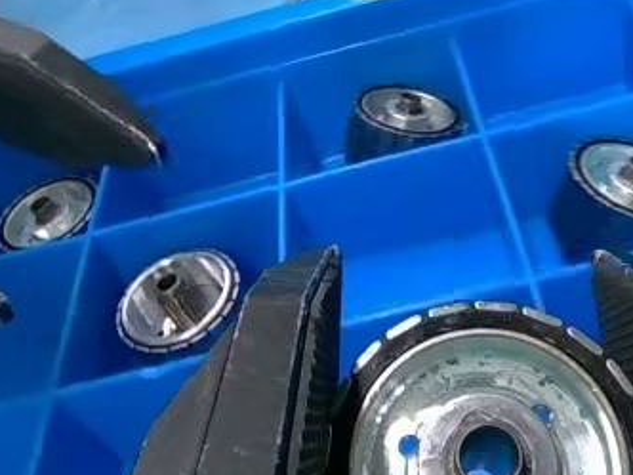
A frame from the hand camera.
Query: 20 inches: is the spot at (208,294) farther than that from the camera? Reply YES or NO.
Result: NO
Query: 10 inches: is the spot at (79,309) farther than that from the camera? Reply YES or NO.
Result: NO
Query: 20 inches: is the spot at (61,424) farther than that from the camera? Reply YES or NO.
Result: NO
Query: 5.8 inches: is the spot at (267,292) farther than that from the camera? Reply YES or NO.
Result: NO
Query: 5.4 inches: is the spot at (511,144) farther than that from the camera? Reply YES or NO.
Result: YES
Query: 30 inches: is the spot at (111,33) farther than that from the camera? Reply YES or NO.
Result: NO
